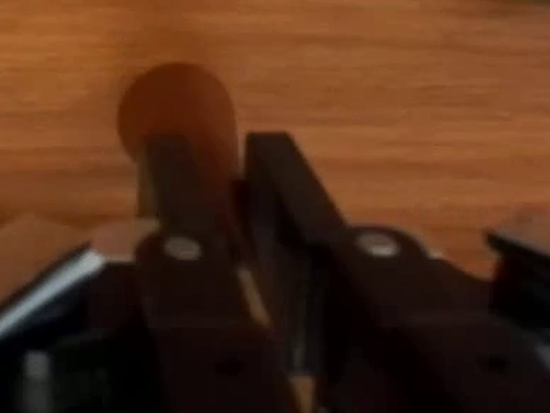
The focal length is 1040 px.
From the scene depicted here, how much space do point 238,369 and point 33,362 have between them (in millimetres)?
26

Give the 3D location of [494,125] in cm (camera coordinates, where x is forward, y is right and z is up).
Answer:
(24.7, 4.8, 1.9)

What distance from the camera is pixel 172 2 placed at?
0.224m

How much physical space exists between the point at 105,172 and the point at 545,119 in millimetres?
98

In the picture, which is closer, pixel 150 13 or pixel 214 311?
pixel 214 311

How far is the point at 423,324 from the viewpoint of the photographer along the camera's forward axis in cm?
11.1

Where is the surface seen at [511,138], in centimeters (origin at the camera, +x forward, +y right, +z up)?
(24.8, 5.1, 1.6)

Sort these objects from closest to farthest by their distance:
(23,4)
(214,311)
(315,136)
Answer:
1. (214,311)
2. (23,4)
3. (315,136)

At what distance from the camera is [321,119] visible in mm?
239

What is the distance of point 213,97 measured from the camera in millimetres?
218

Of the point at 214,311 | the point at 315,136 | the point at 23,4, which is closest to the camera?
the point at 214,311

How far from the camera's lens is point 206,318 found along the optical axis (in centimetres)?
10.9

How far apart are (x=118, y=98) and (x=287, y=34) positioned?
40 mm

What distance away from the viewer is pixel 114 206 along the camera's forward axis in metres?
0.237

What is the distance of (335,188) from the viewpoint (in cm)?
24.5

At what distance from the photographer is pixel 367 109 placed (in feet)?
0.787

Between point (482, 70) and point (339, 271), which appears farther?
point (482, 70)

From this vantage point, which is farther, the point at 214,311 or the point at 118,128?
the point at 118,128

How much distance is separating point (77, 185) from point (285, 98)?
51mm

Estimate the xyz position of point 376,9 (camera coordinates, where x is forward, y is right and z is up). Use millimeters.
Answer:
(233, 22, 43)

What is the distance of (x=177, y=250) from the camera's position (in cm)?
12.4

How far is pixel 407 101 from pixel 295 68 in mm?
26

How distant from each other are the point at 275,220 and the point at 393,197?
0.102 m
